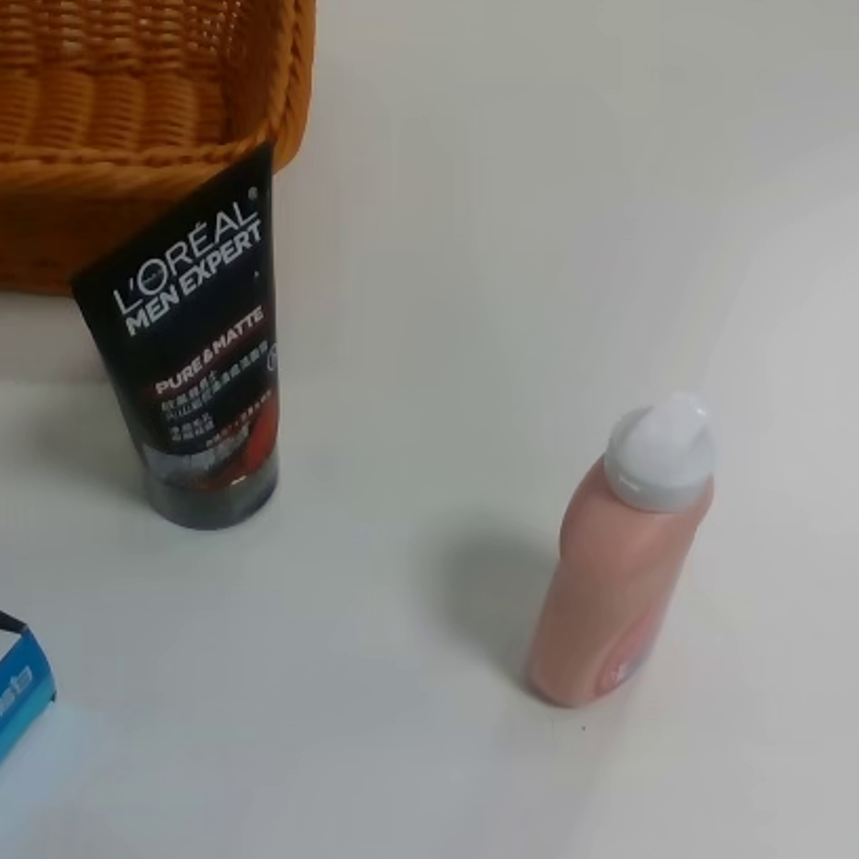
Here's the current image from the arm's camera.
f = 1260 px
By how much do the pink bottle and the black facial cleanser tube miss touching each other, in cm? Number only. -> 10.7
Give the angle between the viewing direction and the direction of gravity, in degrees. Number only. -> 40
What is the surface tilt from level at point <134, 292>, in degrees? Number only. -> 74
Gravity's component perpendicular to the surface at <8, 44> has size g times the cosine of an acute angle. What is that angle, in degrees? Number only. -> 71
